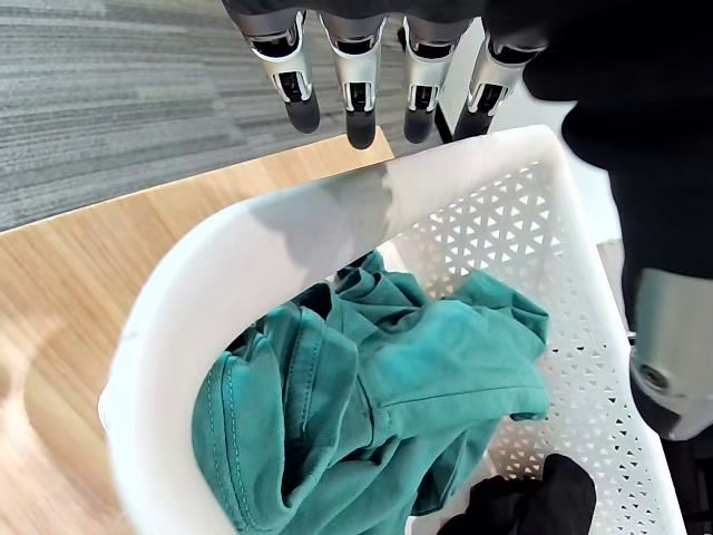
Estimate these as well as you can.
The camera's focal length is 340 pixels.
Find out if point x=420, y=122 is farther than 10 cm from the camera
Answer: Yes
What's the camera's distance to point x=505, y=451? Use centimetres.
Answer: 27.8 cm
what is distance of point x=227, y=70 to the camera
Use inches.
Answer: 30.7 in
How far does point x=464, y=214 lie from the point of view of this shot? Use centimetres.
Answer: 20.6 cm
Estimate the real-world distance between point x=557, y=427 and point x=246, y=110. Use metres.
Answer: 0.845 m
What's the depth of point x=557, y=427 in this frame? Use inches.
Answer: 9.7 in
